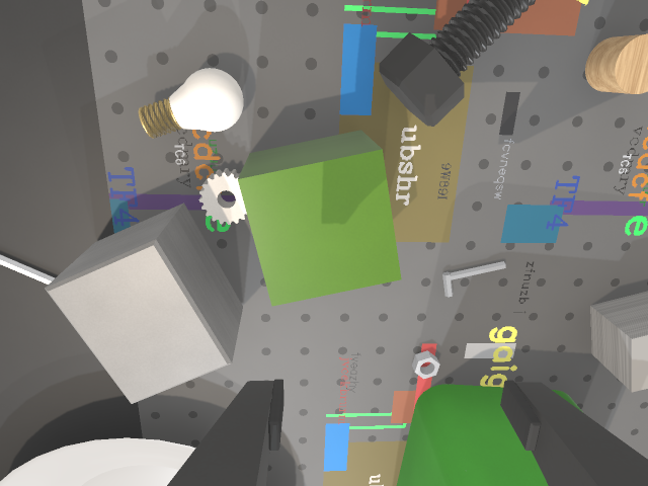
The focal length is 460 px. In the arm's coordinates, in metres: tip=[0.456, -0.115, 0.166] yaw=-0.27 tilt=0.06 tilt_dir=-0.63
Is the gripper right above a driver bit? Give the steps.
Driver bit: at (25, 269)
Where the gripper would land: (357, 277)
Offset right in the picture ≈ -0.156 m
Offset up in the picture ≈ -0.018 m
Picture right, in the arm's axes = (cos(yaw), sin(yaw)) = (cos(-0.27), sin(-0.27)) = (0.964, -0.267)
Picture up, in the arm's axes = (-sin(yaw), cos(yaw)) = (0.267, 0.964)
Move = offset right · picture right + offset up · picture up = -0.156 · (0.964, -0.267) + (-0.018) · (0.267, 0.964) = (-0.155, 0.024) m
New position = tip + move = (0.456, -0.115) + (-0.155, 0.024) = (0.301, -0.091) m
Length of the move = √((-0.155)² + 0.024²) = 0.157 m
Lined up (within 0.02 m)? 0.157 ≥ 0.02, so no
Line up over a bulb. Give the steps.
Bulb: at (195, 105)
Where the gripper would land: (357, 277)
Offset right in the picture ≈ -0.064 m
Offset up in the picture ≈ 0.062 m
Picture right, in the arm's axes = (cos(yaw), sin(yaw)) = (cos(-0.27), sin(-0.27)) = (0.964, -0.267)
Picture up, in the arm's axes = (-sin(yaw), cos(yaw)) = (0.267, 0.964)
Move = offset right · picture right + offset up · picture up = -0.064 · (0.964, -0.267) + 0.062 · (0.267, 0.964) = (-0.045, 0.077) m
New position = tip + move = (0.456, -0.115) + (-0.045, 0.077) = (0.411, -0.038) m
Length of the move = √((-0.045)² + 0.077²) = 0.089 m
Already lined up (within 0.02 m)? 0.089 ≥ 0.02, so no
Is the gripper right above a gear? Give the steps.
Gear: at (217, 200)
Where the gripper would land: (357, 277)
Offset right in the picture ≈ -0.060 m
Offset up in the picture ≈ 0.019 m
Picture right, in the arm's axes = (cos(yaw), sin(yaw)) = (cos(-0.27), sin(-0.27)) = (0.964, -0.267)
Picture up, in the arm's axes = (-sin(yaw), cos(yaw)) = (0.267, 0.964)
Move = offset right · picture right + offset up · picture up = -0.060 · (0.964, -0.267) + 0.019 · (0.267, 0.964) = (-0.053, 0.034) m
New position = tip + move = (0.456, -0.115) + (-0.053, 0.034) = (0.403, -0.081) m
Length of the move = √((-0.053)² + 0.034²) = 0.063 m
Lined up (within 0.02 m)? 0.063 ≥ 0.02, so no
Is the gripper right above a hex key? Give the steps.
Hex key: at (468, 272)
Where the gripper would land: (357, 277)
Offset right in the picture ≈ 0.066 m
Offset up in the picture ≈ -0.022 m
Picture right, in the arm's axes = (cos(yaw), sin(yaw)) = (cos(-0.27), sin(-0.27)) = (0.964, -0.267)
Picture up, in the arm's axes = (-sin(yaw), cos(yaw)) = (0.267, 0.964)
Move = offset right · picture right + offset up · picture up = 0.066 · (0.964, -0.267) + (-0.022) · (0.267, 0.964) = (0.058, -0.039) m
New position = tip + move = (0.456, -0.115) + (0.058, -0.039) = (0.514, -0.154) m
Length of the move = √(0.058² + (-0.039)²) = 0.070 m
Lined up (within 0.02 m)? 0.070 ≥ 0.02, so no
